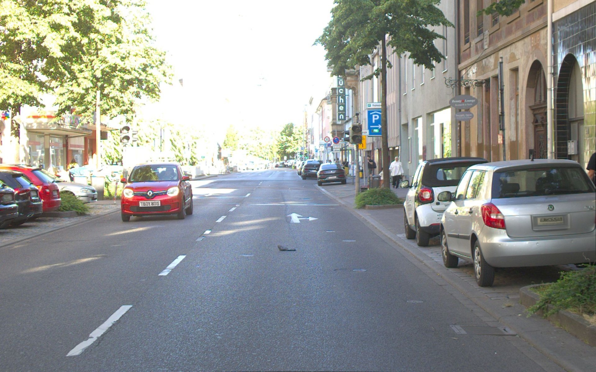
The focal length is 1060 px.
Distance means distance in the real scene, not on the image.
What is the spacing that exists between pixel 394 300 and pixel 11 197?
517 inches

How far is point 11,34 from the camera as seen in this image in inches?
1086

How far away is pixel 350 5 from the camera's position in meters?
32.4

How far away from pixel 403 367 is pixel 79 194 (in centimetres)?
2397

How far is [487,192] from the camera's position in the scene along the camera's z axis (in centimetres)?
1307

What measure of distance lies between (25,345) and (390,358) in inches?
119

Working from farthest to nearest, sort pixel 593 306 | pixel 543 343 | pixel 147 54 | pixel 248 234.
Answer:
pixel 147 54
pixel 248 234
pixel 593 306
pixel 543 343

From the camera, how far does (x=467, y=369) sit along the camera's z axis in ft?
26.4

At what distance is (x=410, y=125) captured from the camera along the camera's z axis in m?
55.3

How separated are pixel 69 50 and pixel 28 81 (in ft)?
5.22

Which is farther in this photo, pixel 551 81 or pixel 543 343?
pixel 551 81

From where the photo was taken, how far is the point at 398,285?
43.5 feet

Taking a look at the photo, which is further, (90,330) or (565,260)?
(565,260)

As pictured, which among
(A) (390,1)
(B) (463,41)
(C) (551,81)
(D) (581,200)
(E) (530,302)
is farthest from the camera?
(B) (463,41)

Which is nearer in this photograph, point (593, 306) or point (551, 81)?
point (593, 306)

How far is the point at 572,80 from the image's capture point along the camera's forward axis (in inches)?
964

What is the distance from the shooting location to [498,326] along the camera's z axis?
10191 millimetres

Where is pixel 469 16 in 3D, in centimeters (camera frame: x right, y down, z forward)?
(619, -586, 3789)

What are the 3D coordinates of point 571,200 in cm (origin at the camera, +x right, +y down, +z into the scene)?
(321, 21, 1240)

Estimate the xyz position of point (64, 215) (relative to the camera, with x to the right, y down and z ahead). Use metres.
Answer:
(-6.45, 0.92, 29.69)

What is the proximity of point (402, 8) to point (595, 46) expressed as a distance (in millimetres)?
9256

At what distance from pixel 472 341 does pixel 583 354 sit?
114 cm

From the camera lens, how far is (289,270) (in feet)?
48.9
